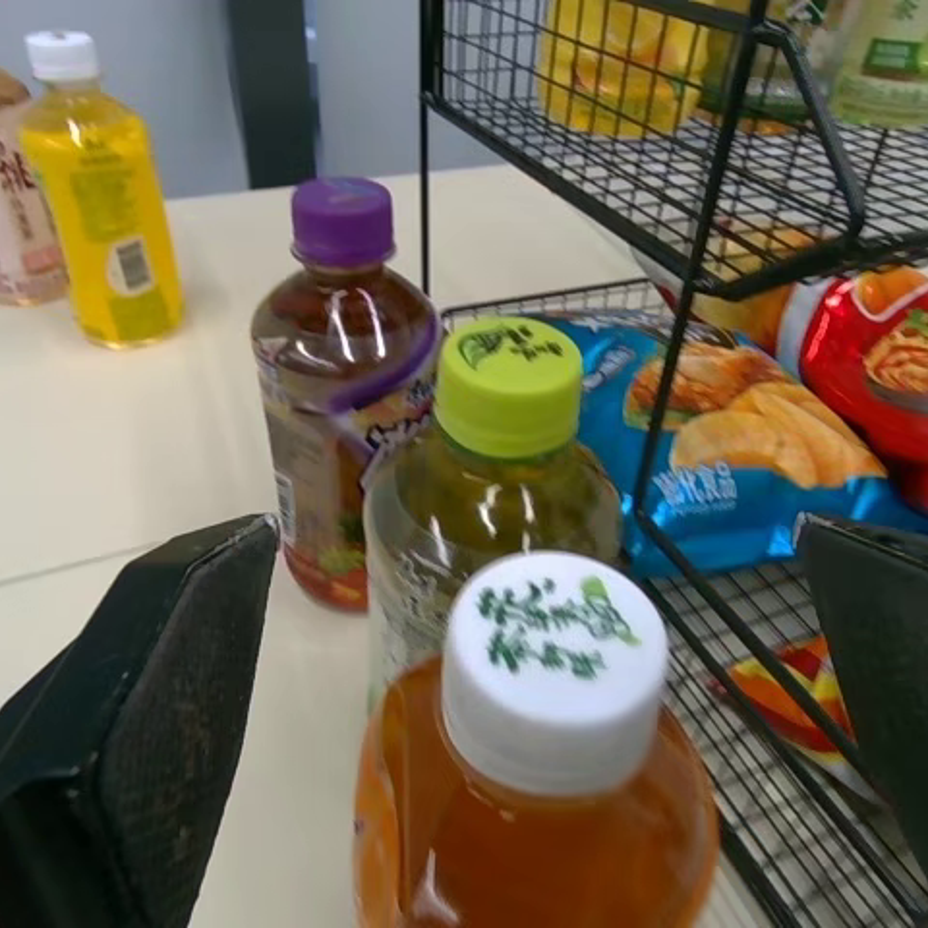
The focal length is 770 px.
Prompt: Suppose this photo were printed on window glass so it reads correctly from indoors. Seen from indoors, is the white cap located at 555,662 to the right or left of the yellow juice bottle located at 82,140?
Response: Right

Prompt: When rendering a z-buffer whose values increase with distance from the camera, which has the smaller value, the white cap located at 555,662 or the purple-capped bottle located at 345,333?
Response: The white cap

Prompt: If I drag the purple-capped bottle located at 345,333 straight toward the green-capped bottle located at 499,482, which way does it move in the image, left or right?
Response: Right

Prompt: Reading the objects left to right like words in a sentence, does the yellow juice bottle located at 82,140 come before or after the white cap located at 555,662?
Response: Before

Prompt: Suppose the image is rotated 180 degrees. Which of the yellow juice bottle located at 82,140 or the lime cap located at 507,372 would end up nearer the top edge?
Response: The lime cap

